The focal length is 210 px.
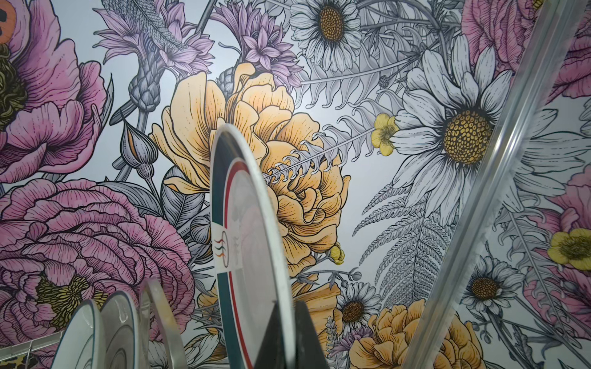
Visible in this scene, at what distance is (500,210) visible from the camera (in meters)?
0.417

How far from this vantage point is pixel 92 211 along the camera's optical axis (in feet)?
1.017

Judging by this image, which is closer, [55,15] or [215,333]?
[55,15]

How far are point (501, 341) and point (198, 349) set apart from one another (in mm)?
575

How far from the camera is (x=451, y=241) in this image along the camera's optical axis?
0.469 m

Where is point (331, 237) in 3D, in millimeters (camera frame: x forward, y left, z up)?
(407, -83, -77)

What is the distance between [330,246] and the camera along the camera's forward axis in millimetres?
411

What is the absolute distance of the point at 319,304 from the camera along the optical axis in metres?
0.437

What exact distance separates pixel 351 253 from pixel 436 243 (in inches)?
8.12

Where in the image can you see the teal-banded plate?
[245,223]

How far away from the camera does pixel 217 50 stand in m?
0.298

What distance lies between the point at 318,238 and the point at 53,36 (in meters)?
0.460

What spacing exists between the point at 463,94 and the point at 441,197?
0.188 meters

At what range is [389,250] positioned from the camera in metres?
0.443

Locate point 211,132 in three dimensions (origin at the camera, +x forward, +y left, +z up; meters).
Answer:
(0.320, 0.122, 0.092)

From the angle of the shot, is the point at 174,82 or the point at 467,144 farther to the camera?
the point at 467,144

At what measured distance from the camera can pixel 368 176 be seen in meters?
0.391

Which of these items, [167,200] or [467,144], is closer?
[167,200]
